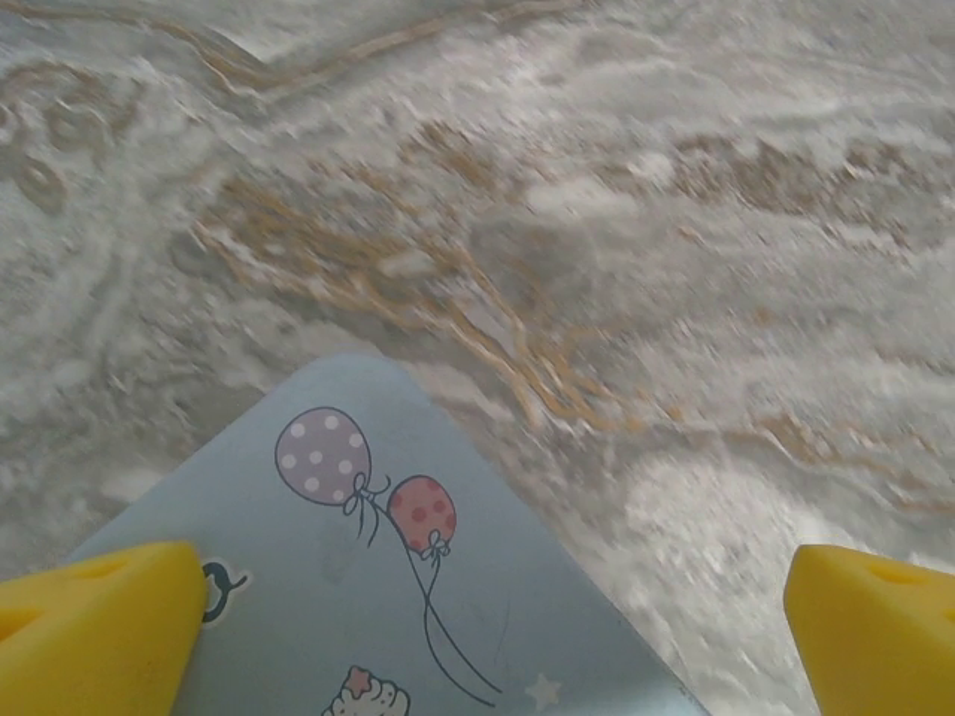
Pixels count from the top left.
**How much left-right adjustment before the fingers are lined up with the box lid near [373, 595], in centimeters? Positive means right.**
-1.9

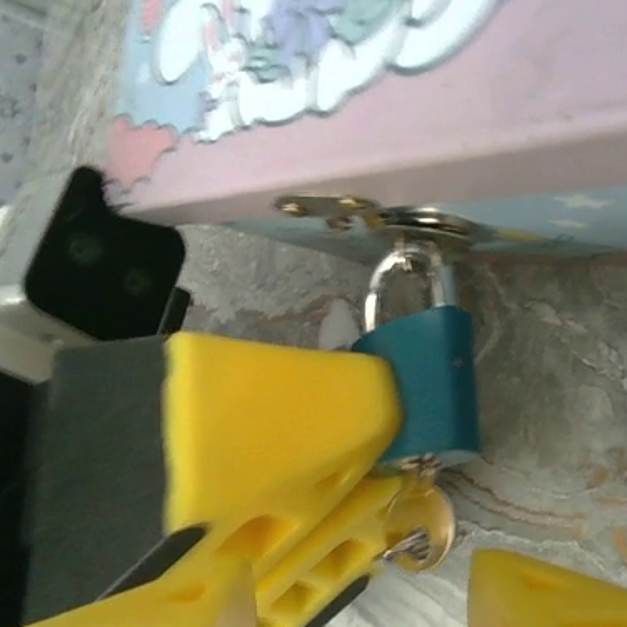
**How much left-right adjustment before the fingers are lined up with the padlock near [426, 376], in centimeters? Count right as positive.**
1.1

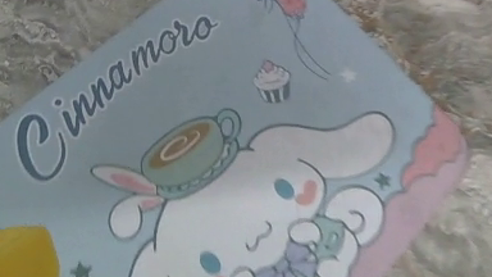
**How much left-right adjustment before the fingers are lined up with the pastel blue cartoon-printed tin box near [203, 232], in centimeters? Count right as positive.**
-3.4

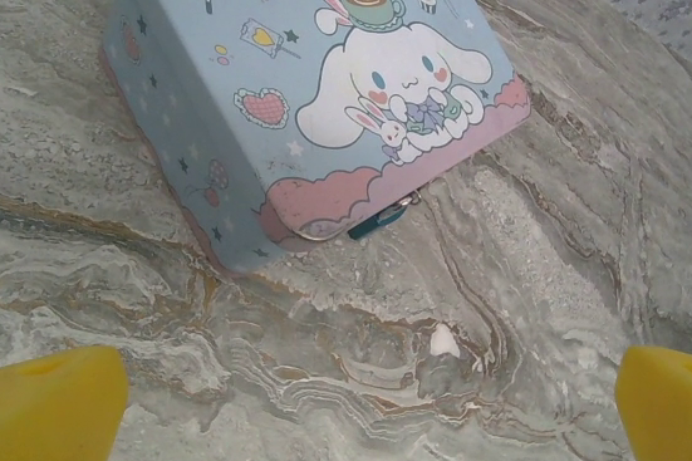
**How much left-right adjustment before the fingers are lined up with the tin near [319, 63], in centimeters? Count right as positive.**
-1.9

